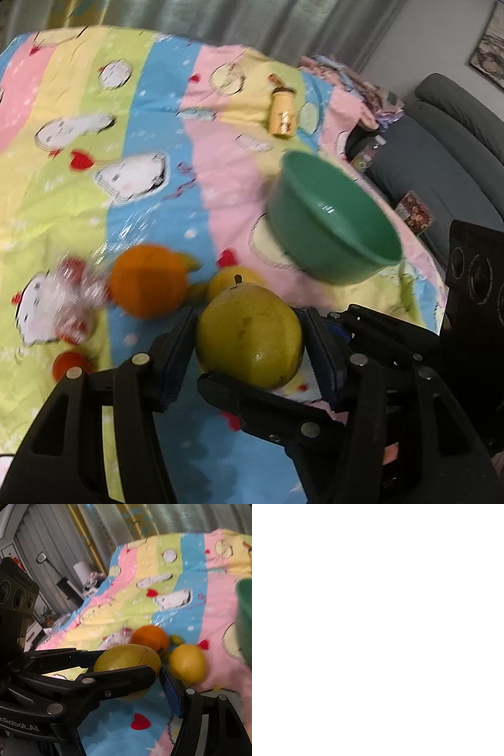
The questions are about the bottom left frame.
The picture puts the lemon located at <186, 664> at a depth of 12.5cm.
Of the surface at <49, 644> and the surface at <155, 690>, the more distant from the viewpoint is the surface at <49, 644>.
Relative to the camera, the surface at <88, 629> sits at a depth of 35.5cm.
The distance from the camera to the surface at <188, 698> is 6.0cm.
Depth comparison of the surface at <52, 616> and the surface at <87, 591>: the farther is the surface at <52, 616>.
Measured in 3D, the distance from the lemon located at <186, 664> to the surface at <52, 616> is 259.1cm.
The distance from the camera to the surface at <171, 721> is 10.7cm.
